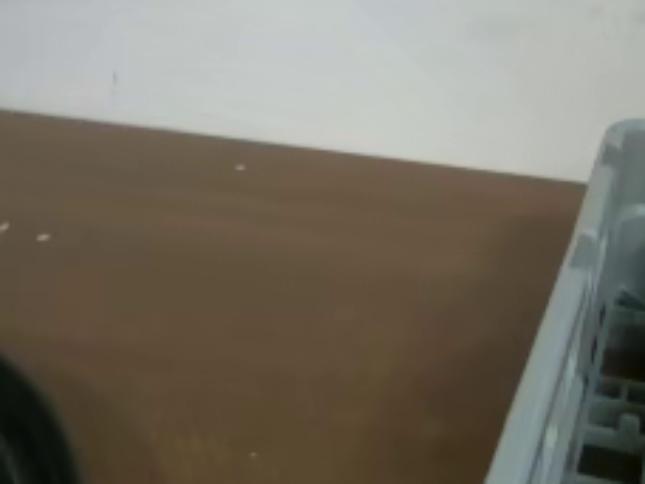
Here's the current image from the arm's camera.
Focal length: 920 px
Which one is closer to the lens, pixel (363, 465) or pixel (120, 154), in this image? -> pixel (363, 465)
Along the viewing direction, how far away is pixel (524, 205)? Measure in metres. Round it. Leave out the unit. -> 0.59
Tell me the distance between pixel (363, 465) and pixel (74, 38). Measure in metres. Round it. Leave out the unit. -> 0.43
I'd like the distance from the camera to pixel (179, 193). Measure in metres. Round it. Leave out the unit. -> 0.60
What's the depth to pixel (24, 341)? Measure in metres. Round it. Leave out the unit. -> 0.45
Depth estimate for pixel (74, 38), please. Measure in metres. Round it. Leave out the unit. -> 0.69
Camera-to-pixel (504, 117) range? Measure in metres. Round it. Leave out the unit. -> 0.62
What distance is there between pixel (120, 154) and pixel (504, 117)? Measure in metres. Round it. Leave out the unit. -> 0.26
